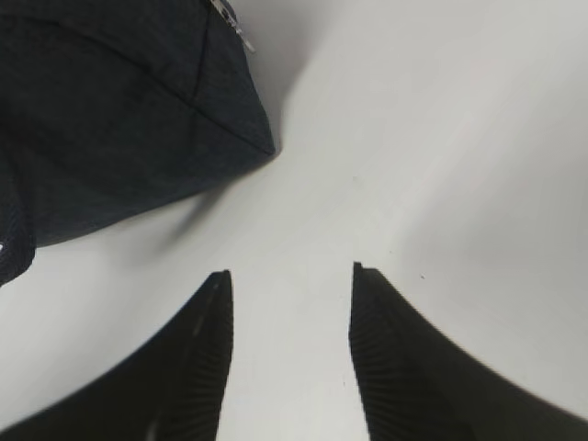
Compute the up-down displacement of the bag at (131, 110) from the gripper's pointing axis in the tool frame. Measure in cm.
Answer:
2.3 up
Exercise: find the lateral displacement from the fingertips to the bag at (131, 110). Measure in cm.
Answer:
7.5 left
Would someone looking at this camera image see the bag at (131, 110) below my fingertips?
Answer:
no
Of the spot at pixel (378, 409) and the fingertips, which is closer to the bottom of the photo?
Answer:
the spot at pixel (378, 409)
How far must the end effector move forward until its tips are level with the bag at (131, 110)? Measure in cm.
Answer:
12.1
